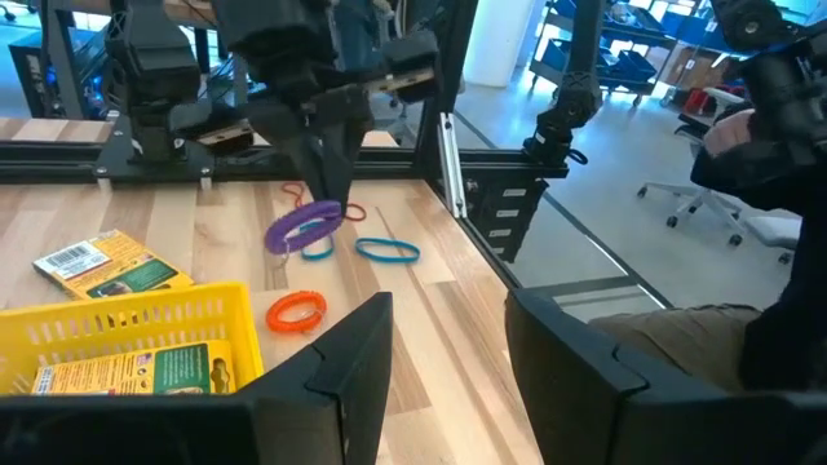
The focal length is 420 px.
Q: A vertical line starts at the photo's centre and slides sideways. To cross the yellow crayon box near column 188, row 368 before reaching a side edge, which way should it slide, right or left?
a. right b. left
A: b
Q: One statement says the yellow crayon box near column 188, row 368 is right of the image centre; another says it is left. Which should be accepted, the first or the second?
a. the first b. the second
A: b
